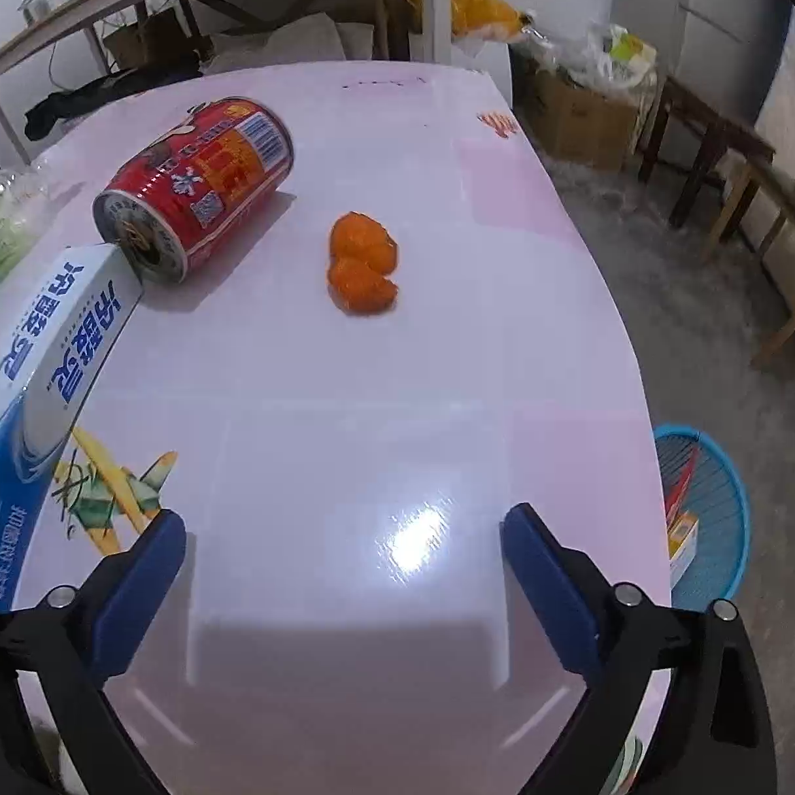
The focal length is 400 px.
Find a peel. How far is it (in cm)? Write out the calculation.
Pixel: (363, 272)
Edge pixels: (327, 274), (394, 304)
Size in pixels = sqrt((394 - 327)**2 + (304 - 274)**2) = 73 px
Real size ~ 3.1 cm
Depth = focal length * real size / size in pixels = 400 * 3.1 / 73 = 17.0 cm
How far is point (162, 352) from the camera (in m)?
0.163
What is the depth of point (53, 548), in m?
0.124
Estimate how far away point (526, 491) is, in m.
0.121
